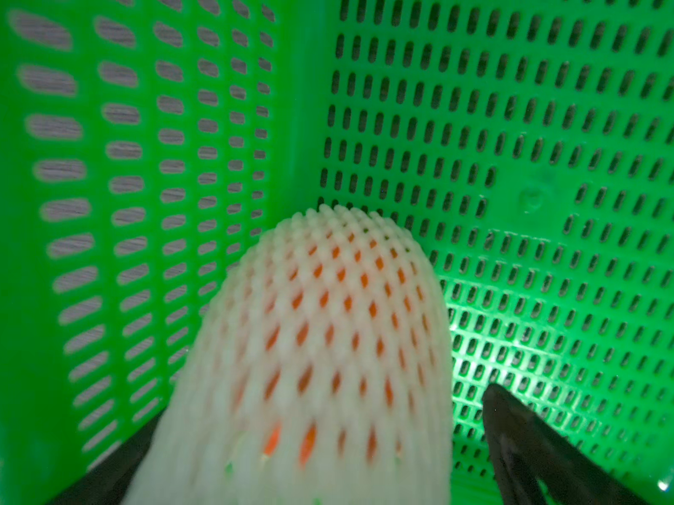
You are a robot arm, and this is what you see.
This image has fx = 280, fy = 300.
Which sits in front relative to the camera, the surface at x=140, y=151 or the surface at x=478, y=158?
surface at x=140, y=151
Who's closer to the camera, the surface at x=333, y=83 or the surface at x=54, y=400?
surface at x=54, y=400
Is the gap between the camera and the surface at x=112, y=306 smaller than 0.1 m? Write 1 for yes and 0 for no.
1
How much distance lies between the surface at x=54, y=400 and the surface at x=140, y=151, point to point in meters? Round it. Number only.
0.06
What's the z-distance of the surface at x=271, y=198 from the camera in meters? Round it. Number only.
0.11
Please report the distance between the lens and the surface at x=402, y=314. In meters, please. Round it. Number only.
0.08
